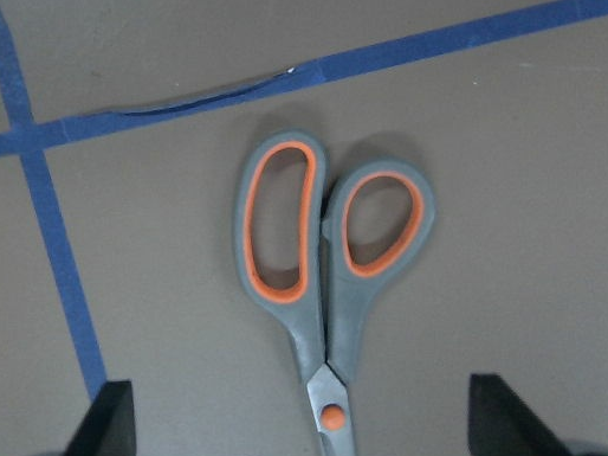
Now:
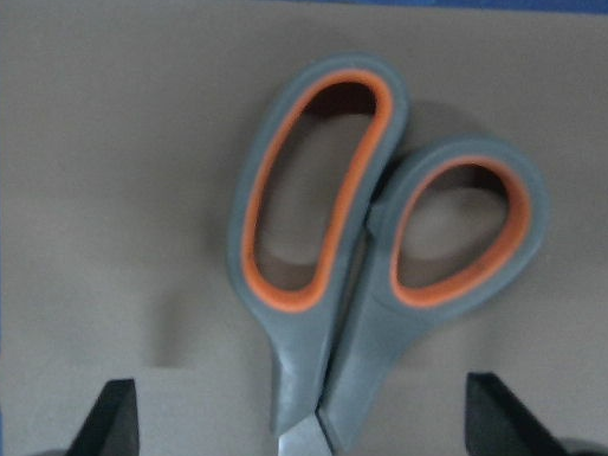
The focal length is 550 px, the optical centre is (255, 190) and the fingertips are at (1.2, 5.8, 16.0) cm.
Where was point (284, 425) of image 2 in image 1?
[307, 376]
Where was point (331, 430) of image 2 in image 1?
[339, 371]
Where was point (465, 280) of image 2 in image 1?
[395, 250]
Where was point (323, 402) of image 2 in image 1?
[328, 354]
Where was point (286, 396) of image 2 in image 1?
[302, 357]
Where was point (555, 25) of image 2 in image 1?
[406, 71]
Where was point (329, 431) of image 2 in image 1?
[338, 372]
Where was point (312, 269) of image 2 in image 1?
[297, 271]
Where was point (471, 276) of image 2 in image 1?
[398, 247]
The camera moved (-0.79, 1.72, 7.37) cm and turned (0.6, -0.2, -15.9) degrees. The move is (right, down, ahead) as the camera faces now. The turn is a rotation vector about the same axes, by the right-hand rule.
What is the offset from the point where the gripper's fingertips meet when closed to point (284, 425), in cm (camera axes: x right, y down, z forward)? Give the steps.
In image 1: (307, 376)
Lens distortion: small
With the camera's turn undone = (307, 376) rotated by (-0.6, 0.2, 15.9) degrees = (255, 390)
Shift in y = 390 − 425 = -35 px
Pixels from centre = 390 − 190 = 200 px
Depth = (focal length × move down − pixels from centre × move ahead) / shift = (550 × 1.72 − 200 × 7.37) / (-35) = (946 − 1474) / (-35) = -528 / (-35) = 15.1 cm
Right of the camera = (x − centre x) × depth / focal length = (284 − 255) × 15.1 / 550 = 0.8 cm
Down from the camera = (y − centre y) × depth / focal length = (425 − 190) × 15.1 / 550 = 6.5 cm
Offset = (right, down, depth) − fingertips = (0.8, 6.5, 15.1) − (1.2, 5.8, 16.0) = (-0.4, 0.7, -0.9) cm
Between the fingers? yes
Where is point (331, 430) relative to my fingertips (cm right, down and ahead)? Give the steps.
In image 1: (339, 371)
Lens distortion: small
With the camera's turn undone = (339, 371) rotated by (-0.6, 0.2, 15.9) degrees = (287, 394)
Shift in x = 287 − 331 = -44 px
Pixels from centre = 287 − 255 = 32 px
Depth = (focal length × move right − pixels from centre × move ahead) / shift = (550 × (-0.79) − 32 × 7.37) / (-44) = (-434.5 − 235.84) / (-44) = -670.34 / (-44) = 15.2 cm
Right of the camera = (x − centre x) × depth / focal length = (331 − 255) × 15.2 / 550 = 2.1 cm
Down from the camera = (y − centre y) × depth / focal length = (430 − 190) × 15.2 / 550 = 6.6 cm
Offset = (right, down, depth) − fingertips = (2.1, 6.6, 15.2) − (1.2, 5.8, 16.0) = (0.9, 0.8, -0.8) cm
Between the fingers? yes
